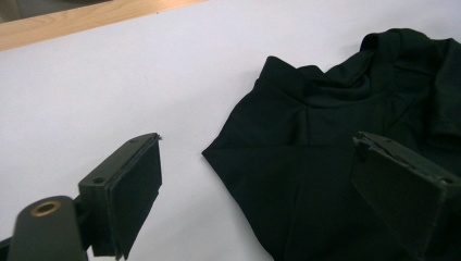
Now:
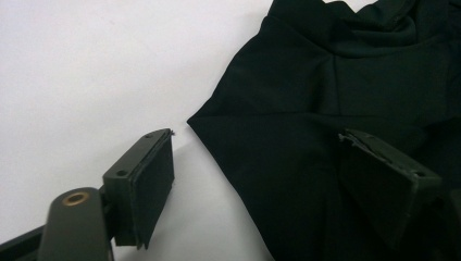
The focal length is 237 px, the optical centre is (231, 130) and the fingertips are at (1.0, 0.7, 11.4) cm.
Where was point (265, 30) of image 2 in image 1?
[258, 89]
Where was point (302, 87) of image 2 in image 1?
[283, 129]
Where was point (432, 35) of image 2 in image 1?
[379, 91]
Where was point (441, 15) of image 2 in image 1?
[388, 76]
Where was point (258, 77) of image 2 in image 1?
[251, 122]
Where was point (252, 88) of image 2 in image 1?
[247, 130]
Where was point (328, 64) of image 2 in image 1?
[302, 113]
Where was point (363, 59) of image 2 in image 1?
[328, 109]
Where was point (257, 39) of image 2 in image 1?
[251, 95]
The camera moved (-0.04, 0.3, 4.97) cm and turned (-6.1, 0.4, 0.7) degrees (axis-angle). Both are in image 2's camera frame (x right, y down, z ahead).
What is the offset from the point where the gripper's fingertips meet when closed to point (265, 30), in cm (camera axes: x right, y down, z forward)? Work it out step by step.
Match in image 1: (258, 89)
Lens distortion: small
Without the rotation = (258, 89) rotated by (6.1, -0.4, -0.7) degrees = (256, 62)
Disparity in y = 62 - 30 = 32 px
Pixels from centre = 62 - 130 = -68 px
Depth = (focal length * move down - pixels from centre * move ahead) / disparity = (237 * 0.3 - (-68) * 4.97) / 32 = (71.1 - (-337.96)) / 32 = 409.06 / 32 = 12.8 cm
Right of the camera = (x - centre x) * depth / focal length = (265 - 231) * 12.8 / 237 = 1.8 cm
Down from the camera = (y - centre y) * depth / focal length = (30 - 130) * 12.8 / 237 = -5.4 cm
From the fingertips = (right, down, depth) - fingertips = (1.8, -5.4, 12.8) - (1.0, 0.7, 11.4) = (0.8, -6.1, 1.4) cm
Between the fingers? no
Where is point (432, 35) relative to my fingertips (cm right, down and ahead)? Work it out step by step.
Match in image 1: (379, 91)
Lens distortion: small
Without the rotation = (379, 91) rotated by (6.1, -0.4, -0.7) degrees = (380, 63)
Disparity in x = 380 - 432 = -52 px
Pixels from centre = 380 - 231 = 149 px
Depth = (focal length * move right - pixels from centre * move ahead) / disparity = (237 * (-0.04) - 149 * 4.97) / (-52) = (-9.48 - 740.53) / (-52) = -750.01 / (-52) = 14.4 cm
Right of the camera: about 12.4 cm
Down from the camera: about -5.9 cm
From the fingertips = (right, down, depth) - fingertips = (12.4, -5.9, 14.4) - (1.0, 0.7, 11.4) = (11.4, -6.6, 3.0) cm
Between the fingers? no
